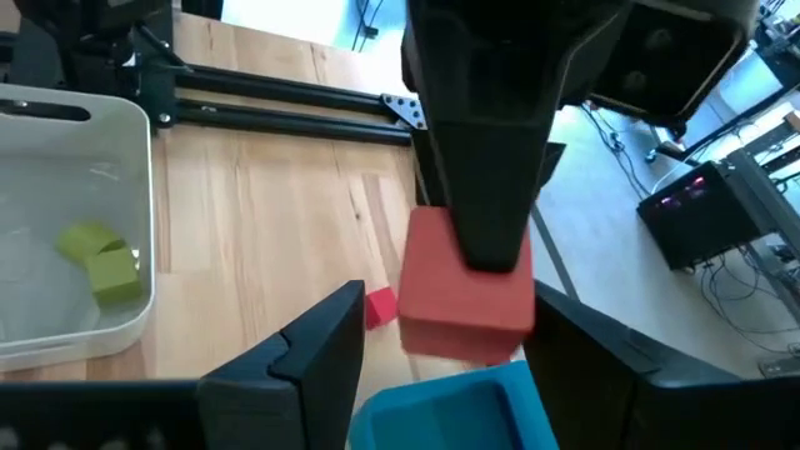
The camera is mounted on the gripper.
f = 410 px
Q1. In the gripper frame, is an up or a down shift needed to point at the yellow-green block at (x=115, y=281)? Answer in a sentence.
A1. It's down.

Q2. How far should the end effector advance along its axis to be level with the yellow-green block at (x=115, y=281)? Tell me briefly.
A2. Still 174 millimetres.

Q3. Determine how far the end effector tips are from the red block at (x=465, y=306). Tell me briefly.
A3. 20 millimetres in a straight line.

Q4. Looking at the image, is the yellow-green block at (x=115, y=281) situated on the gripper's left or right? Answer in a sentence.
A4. For the yellow-green block at (x=115, y=281), it's left.

